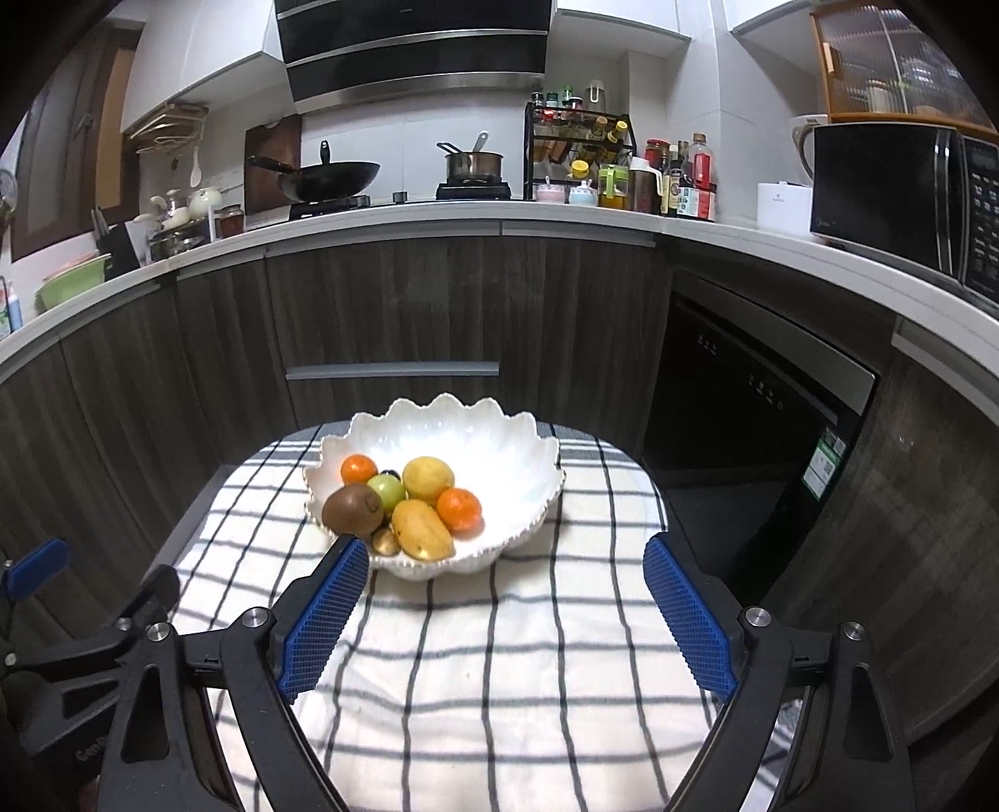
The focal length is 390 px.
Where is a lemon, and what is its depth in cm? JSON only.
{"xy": [428, 478], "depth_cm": 40.7}
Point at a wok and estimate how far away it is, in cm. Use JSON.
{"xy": [330, 174], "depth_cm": 80.6}
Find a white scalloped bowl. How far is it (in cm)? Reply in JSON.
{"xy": [500, 438], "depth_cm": 49.9}
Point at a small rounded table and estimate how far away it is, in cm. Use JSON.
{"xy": [500, 688], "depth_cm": 26.0}
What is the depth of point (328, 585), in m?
0.084
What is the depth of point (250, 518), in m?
0.402
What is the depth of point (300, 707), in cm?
22.0
